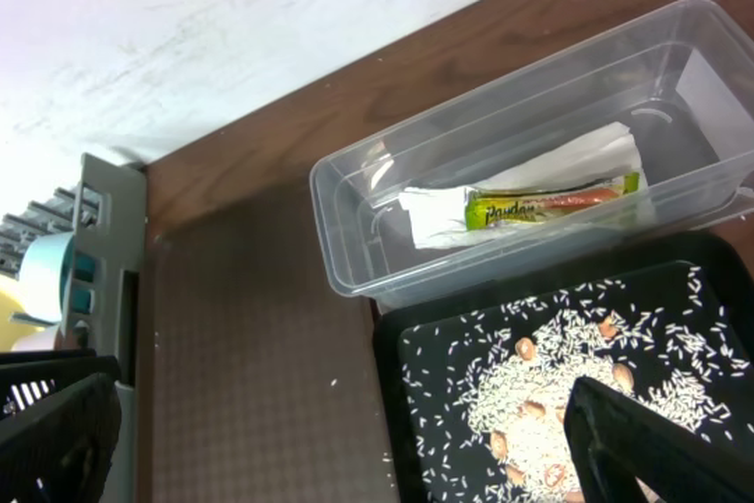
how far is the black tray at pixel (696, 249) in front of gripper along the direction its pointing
Approx. 23.7 centimeters
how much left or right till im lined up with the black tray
Right 26.8 centimeters
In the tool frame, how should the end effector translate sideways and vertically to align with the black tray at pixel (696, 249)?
Right 26.8 centimeters, then down 6.8 centimeters
